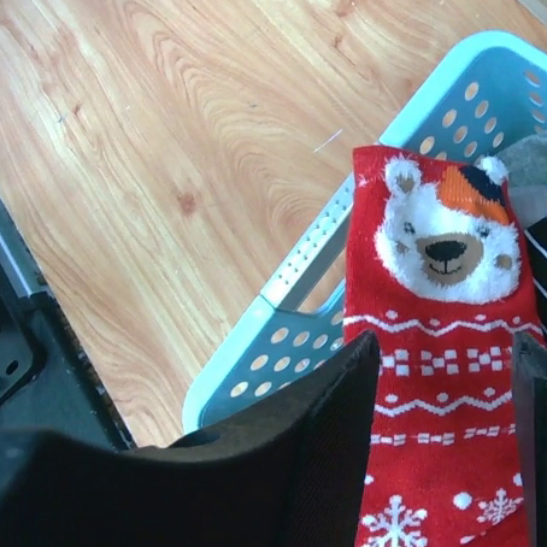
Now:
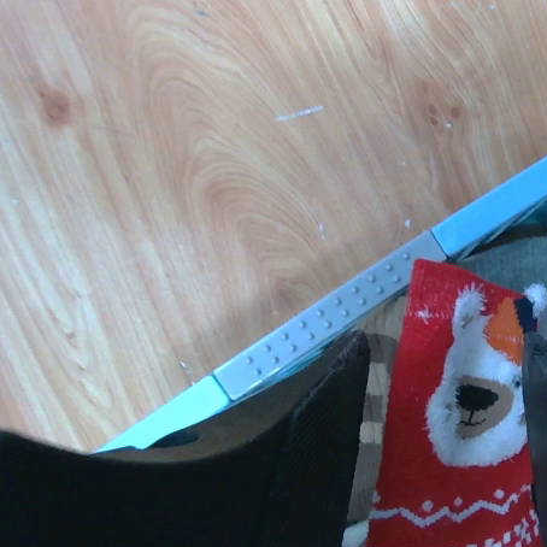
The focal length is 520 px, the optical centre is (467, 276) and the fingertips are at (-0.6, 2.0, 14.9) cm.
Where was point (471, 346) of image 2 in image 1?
[427, 210]
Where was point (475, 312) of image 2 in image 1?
[411, 175]
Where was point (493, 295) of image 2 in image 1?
[433, 165]
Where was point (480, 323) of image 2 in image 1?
[429, 190]
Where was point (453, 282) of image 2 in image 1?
[381, 155]
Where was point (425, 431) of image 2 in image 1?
[379, 261]
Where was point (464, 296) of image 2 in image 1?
[392, 163]
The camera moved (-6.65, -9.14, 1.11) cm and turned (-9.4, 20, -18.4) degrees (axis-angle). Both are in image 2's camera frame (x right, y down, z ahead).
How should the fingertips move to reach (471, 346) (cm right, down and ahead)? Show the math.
Same point in image 1: (427, 210)
Lens distortion: small
Without the rotation = (427, 210) rotated by (9.4, -20, 18.4) degrees = (271, 69)
Parallax in y = 69 - 346 = -277 px
Pixels from centre = 69 - 276 = -207 px
Depth = (focal length * move down - pixels from centre * move ahead) / parallax = (520 * (-9.14) - (-207) * 1.11) / (-277) = (-4752.8 - (-229.77)) / (-277) = -4523.03 / (-277) = 16.3 cm
Right of the camera = (x - centre x) * depth / focal length = (471 - 467) * 16.3 / 520 = 0.1 cm
Down from the camera = (y - centre y) * depth / focal length = (346 - 276) * 16.3 / 520 = 2.2 cm
From the fingertips = (right, down, depth) - fingertips = (0.1, 2.2, 16.3) - (-0.6, 2.0, 14.9) = (0.7, 0.2, 1.4) cm
Would closing now pinch that exact spot? maybe
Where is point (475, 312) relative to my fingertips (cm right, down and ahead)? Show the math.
Same point in image 1: (411, 175)
Lens distortion: small
Without the rotation = (411, 175) rotated by (9.4, -20, 18.4) degrees = (264, 22)
Parallax in y = 22 - 312 = -290 px
Pixels from centre = 22 - 276 = -254 px
Depth = (focal length * move down - pixels from centre * move ahead) / parallax = (520 * (-9.14) - (-254) * 1.11) / (-290) = (-4752.8 - (-281.94)) / (-290) = -4470.86 / (-290) = 15.4 cm
Right of the camera = (x - centre x) * depth / focal length = (475 - 467) * 15.4 / 520 = 0.2 cm
Down from the camera = (y - centre y) * depth / focal length = (312 - 276) * 15.4 / 520 = 1.1 cm
From the fingertips = (right, down, depth) - fingertips = (0.2, 1.1, 15.4) - (-0.6, 2.0, 14.9) = (0.8, -0.9, 0.5) cm
Would closing now pinch that exact spot? maybe
